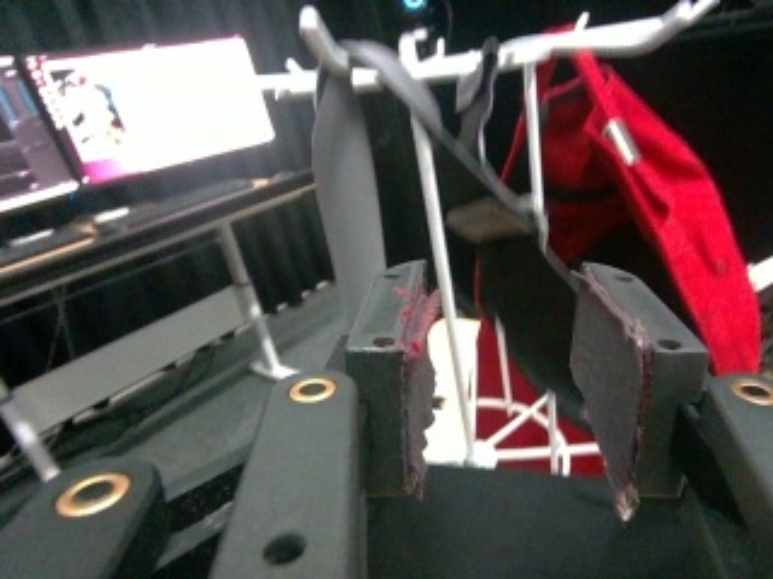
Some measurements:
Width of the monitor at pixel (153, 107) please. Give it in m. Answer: 0.33
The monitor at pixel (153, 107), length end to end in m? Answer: 0.60
